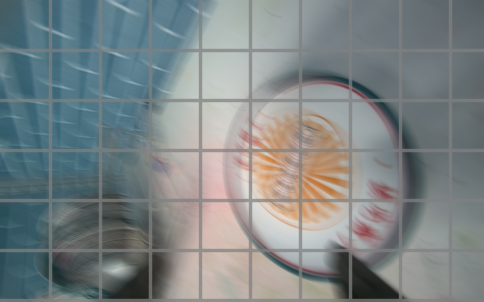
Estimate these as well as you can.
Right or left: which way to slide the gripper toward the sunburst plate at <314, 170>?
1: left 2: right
2
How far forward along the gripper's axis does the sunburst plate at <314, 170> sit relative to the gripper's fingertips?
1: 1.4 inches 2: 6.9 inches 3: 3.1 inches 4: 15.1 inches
3
